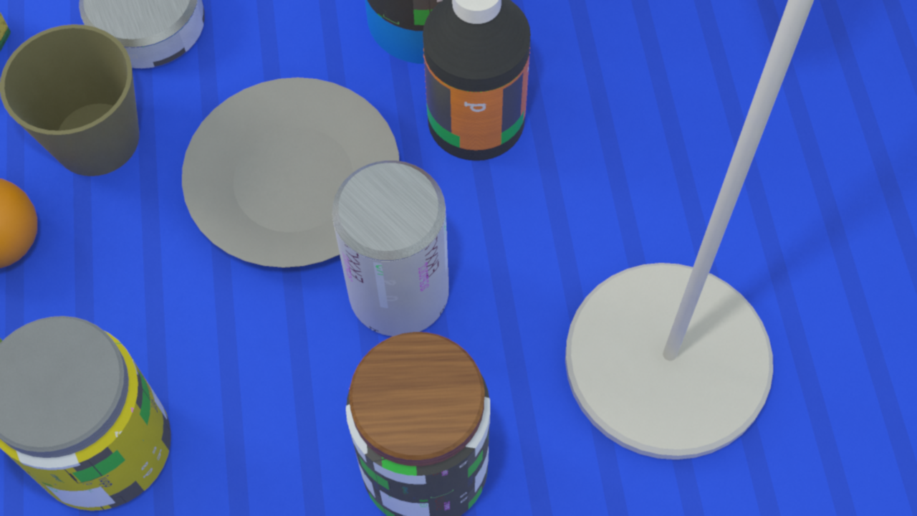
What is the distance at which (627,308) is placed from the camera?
2.752 ft

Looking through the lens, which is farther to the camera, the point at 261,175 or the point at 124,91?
the point at 261,175

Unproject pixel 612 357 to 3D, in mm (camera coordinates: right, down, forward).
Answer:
(98, 64, 824)

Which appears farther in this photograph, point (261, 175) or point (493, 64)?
point (261, 175)

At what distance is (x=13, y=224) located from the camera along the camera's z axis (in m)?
0.835

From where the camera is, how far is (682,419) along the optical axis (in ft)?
2.643

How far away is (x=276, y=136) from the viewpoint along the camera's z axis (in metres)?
0.910

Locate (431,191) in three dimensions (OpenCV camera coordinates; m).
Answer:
(-0.016, -0.039, 0.755)

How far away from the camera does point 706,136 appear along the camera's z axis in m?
0.911

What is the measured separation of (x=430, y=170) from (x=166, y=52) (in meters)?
0.209

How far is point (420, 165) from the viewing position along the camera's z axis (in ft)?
2.963

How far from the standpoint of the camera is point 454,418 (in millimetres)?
681

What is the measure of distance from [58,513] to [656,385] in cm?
37.9

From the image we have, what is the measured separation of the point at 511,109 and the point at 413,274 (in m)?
0.158

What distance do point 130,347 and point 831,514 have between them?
45.6cm

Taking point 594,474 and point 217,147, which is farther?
point 217,147

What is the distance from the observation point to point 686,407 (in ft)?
2.655
